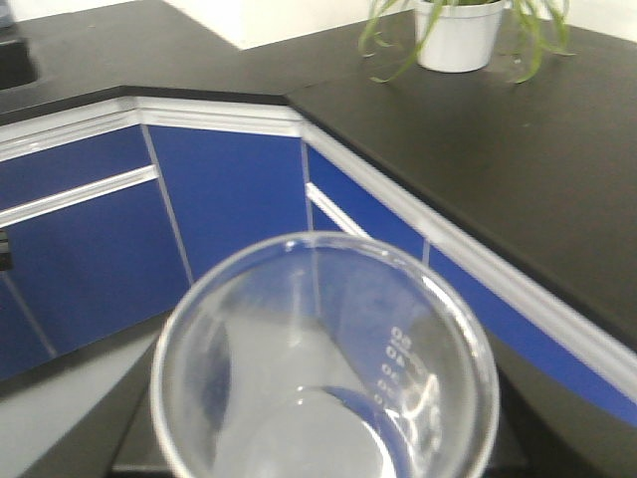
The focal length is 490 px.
the surface at (477, 166) vs the surface at (207, 242) closest:
The surface at (477, 166).
the surface at (425, 190) distance from lens:
27 in.
the surface at (76, 119) / the surface at (477, 166) distance:
32 in.
nearer the camera, the surface at (76, 119) or the surface at (124, 424):
The surface at (124, 424).
